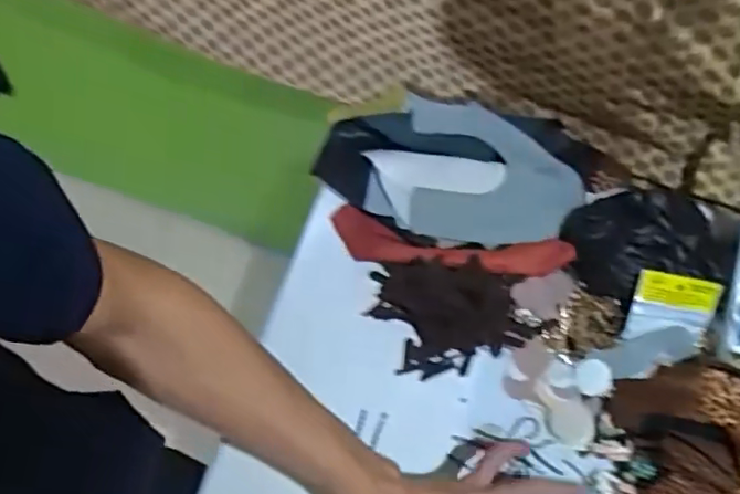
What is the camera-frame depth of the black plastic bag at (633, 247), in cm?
65.7
